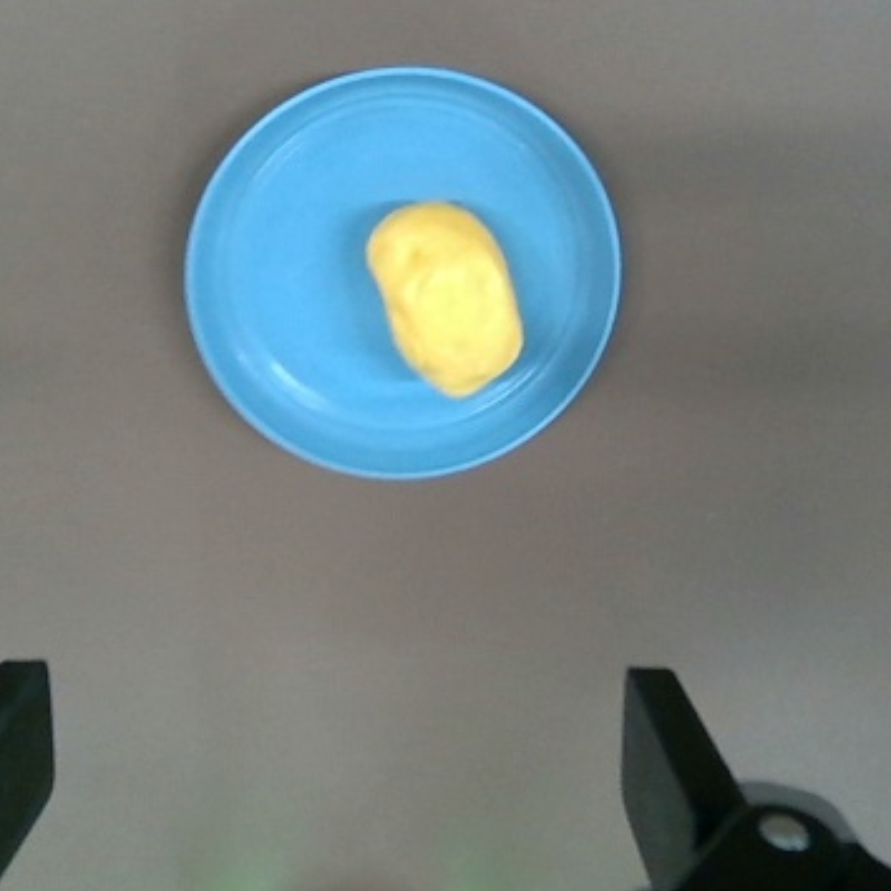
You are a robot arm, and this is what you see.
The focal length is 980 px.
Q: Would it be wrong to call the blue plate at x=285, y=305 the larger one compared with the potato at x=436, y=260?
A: no
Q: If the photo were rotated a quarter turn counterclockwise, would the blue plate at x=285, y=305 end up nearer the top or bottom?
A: bottom
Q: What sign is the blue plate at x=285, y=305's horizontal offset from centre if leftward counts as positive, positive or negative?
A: positive
